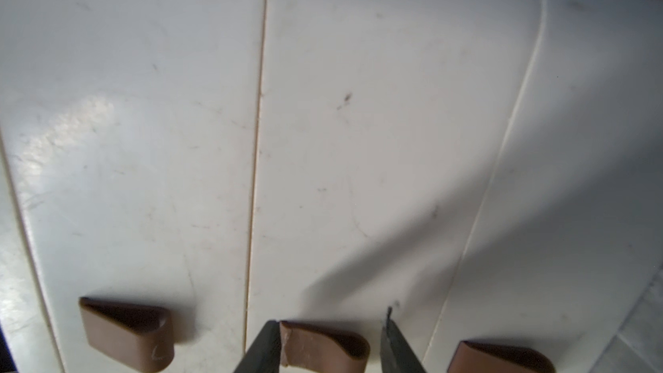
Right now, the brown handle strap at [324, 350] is 0.014 metres from the gripper tips.
